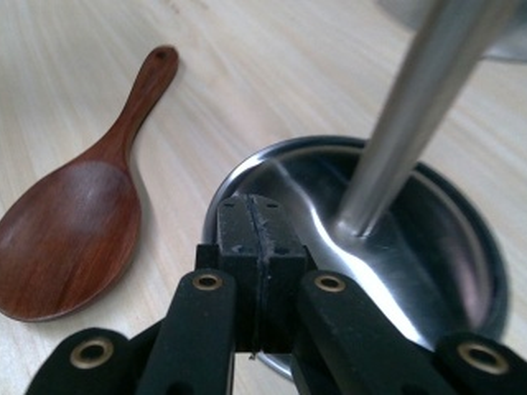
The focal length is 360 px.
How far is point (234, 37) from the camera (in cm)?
29.7
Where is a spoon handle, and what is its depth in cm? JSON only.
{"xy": [463, 23], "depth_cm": 8.4}
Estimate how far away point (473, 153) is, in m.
0.216
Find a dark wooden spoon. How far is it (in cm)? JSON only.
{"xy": [63, 239], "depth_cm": 18.6}
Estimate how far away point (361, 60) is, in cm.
27.4
